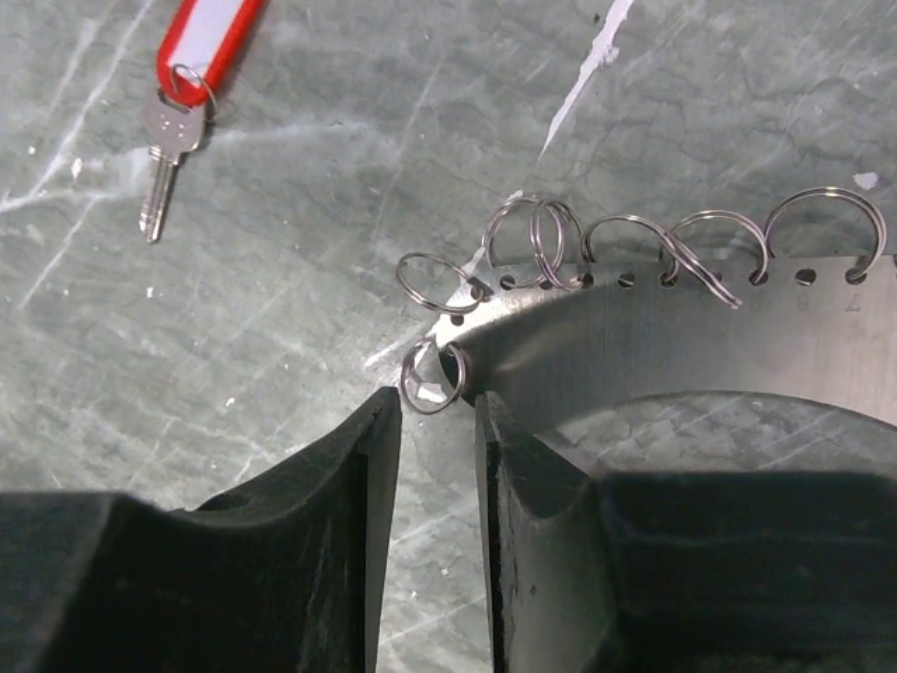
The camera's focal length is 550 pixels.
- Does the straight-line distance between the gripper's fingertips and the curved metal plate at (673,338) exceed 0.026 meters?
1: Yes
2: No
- 1
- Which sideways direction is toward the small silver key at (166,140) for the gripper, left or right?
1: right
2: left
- 2
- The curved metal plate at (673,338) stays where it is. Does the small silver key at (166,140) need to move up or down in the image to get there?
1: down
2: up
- 1
